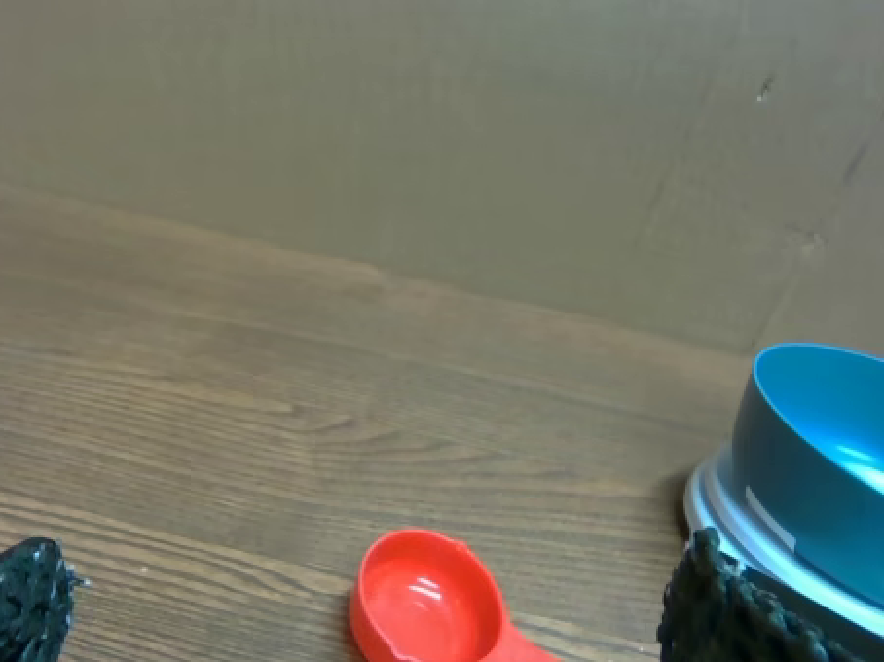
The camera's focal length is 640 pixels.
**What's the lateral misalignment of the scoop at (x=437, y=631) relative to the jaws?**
It's 2.5 cm to the right.

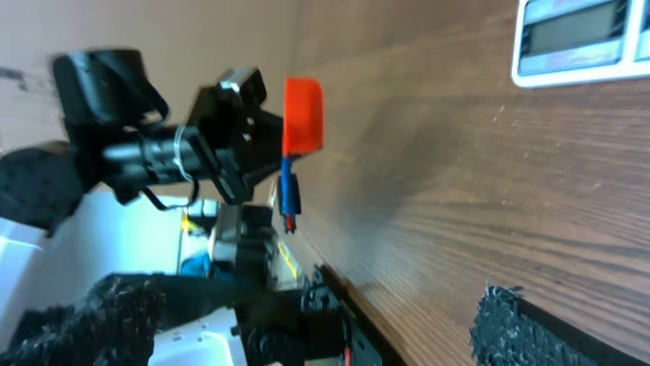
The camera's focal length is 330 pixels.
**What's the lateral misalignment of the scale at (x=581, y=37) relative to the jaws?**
It's 16.6 cm to the right.

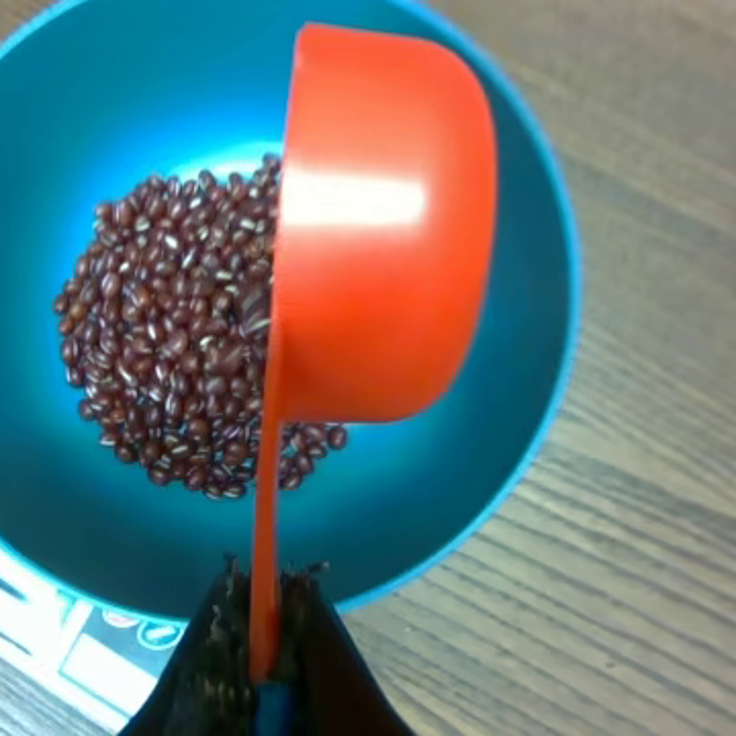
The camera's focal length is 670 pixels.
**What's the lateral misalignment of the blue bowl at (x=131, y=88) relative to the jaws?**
It's 4.6 cm to the left.

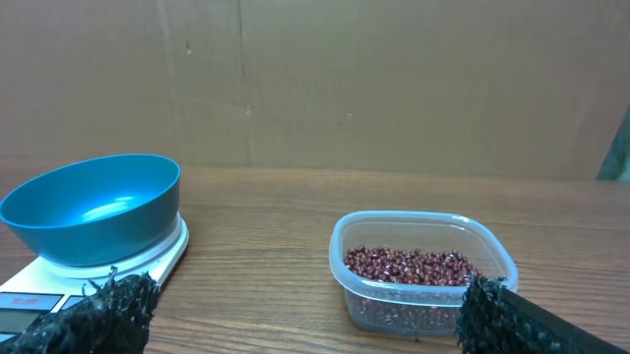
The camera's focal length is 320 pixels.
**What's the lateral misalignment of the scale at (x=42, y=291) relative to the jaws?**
It's 26.7 cm to the left.

